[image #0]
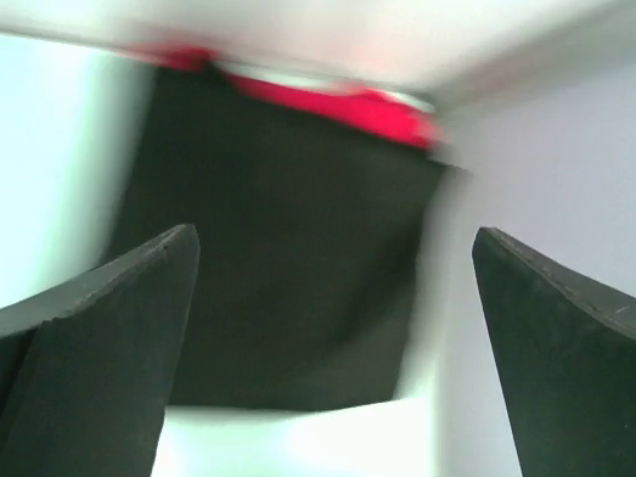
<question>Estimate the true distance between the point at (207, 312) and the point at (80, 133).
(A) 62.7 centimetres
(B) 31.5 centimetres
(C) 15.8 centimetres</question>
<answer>(C) 15.8 centimetres</answer>
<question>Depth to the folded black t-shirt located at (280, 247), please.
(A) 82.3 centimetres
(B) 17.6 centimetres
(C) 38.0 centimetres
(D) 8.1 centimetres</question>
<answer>(C) 38.0 centimetres</answer>
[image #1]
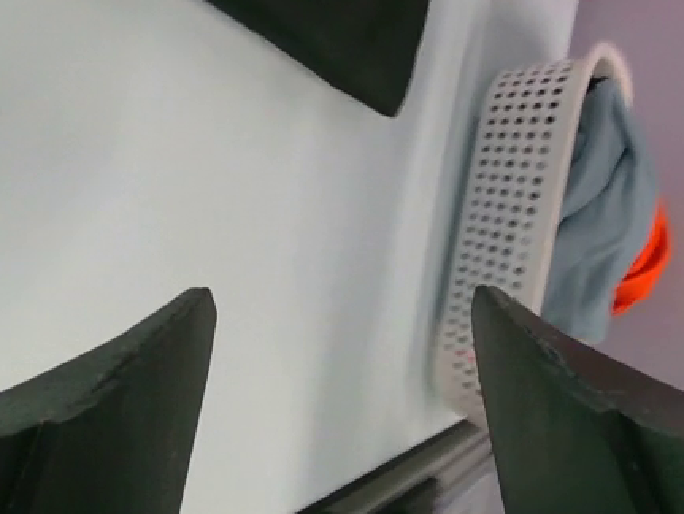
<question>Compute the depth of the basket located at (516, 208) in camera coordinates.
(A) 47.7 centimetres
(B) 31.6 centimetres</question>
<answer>(A) 47.7 centimetres</answer>
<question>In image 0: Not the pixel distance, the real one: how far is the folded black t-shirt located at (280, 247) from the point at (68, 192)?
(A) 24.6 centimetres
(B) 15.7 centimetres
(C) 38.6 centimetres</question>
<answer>(B) 15.7 centimetres</answer>
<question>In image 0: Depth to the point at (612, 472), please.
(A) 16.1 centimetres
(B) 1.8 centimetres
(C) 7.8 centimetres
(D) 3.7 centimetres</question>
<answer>(C) 7.8 centimetres</answer>
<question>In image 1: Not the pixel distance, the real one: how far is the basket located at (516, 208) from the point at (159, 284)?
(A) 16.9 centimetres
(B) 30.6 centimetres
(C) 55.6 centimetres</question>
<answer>(B) 30.6 centimetres</answer>
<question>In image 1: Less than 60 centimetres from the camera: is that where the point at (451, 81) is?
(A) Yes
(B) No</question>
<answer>(A) Yes</answer>
